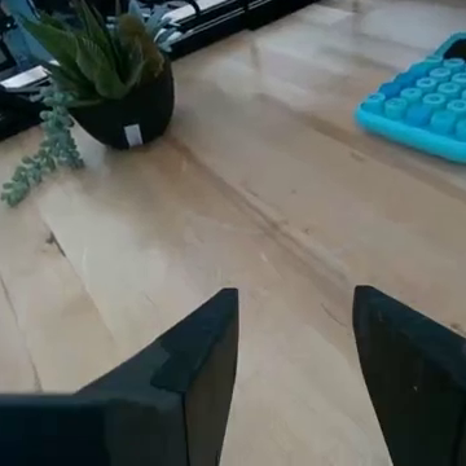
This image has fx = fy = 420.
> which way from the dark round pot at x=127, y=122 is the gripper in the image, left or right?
right
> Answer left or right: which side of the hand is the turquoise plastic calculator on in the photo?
right
